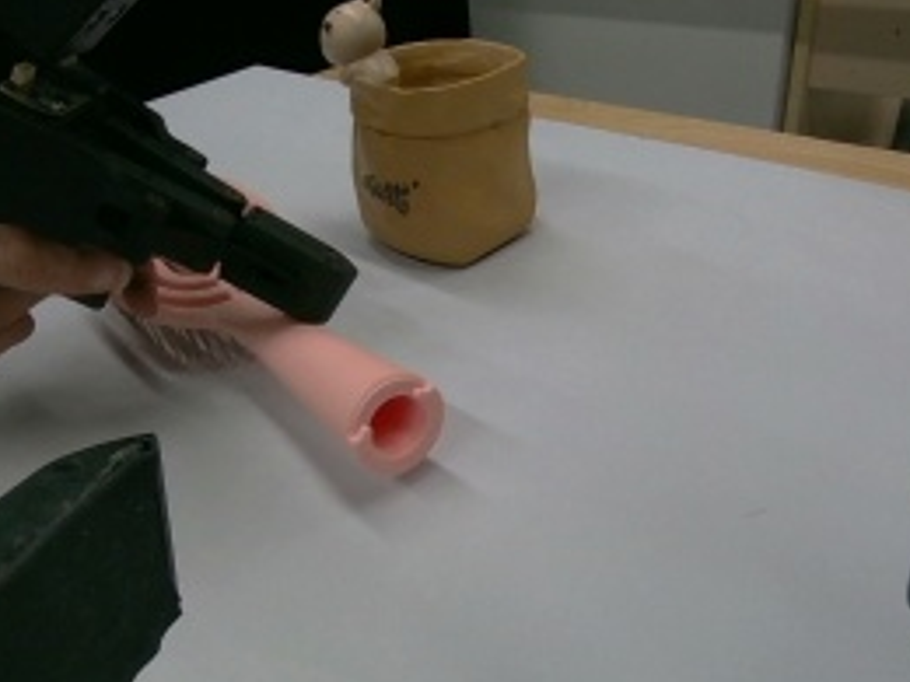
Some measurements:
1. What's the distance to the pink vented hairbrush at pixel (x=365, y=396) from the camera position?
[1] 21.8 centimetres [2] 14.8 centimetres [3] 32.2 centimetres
1
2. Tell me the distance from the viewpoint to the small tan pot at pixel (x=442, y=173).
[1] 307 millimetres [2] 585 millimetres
1
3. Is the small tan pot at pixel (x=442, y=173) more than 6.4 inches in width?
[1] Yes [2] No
2
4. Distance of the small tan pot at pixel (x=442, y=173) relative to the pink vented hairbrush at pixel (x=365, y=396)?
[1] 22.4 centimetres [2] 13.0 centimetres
2
